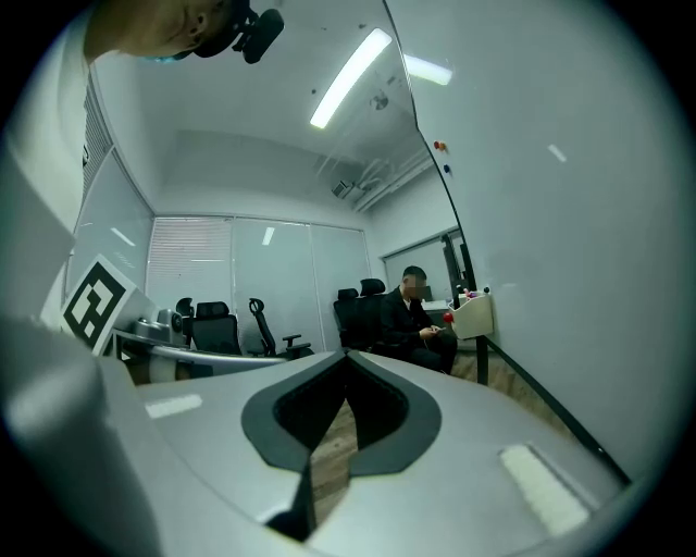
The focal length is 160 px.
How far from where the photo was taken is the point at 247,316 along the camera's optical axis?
6.248ft

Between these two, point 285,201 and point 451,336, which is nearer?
point 451,336

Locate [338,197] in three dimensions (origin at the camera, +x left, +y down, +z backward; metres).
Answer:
(0.183, -1.491, -3.071)

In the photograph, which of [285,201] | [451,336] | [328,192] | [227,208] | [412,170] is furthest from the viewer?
[328,192]

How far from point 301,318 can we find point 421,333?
1673mm

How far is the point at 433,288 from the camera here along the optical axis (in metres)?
2.534

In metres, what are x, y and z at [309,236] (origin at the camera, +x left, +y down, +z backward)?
(0.631, -0.595, -2.609)

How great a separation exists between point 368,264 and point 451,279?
1.507 meters

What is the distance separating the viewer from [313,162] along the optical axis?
2846 mm

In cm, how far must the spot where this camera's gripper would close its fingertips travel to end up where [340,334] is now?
221.5

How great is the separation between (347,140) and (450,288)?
9.443 ft

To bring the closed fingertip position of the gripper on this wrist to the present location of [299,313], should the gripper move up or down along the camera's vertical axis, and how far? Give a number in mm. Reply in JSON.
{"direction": "down", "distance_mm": 536}

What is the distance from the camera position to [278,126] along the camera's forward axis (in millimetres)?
1963

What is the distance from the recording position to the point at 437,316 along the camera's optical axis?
7.213ft

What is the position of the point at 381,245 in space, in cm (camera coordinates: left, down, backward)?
(-66.8, -56.0, -325.0)

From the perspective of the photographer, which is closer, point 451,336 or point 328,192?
point 451,336

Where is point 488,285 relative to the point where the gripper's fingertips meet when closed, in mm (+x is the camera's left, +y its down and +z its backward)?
(-367, -21, -238)

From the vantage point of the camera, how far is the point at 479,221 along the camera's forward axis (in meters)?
0.328

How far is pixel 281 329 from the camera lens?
6.859 feet

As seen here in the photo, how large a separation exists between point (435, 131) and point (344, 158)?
2.832 meters

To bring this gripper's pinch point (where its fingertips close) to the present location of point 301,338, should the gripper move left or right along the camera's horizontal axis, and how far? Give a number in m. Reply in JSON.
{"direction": "left", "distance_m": 0.652}

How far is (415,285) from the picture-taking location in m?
1.331

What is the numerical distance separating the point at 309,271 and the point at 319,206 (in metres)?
1.218

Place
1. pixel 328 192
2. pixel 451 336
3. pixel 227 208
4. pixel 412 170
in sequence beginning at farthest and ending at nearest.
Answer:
pixel 328 192 → pixel 412 170 → pixel 227 208 → pixel 451 336

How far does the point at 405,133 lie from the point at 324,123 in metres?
1.456

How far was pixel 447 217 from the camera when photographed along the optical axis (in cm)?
213.4
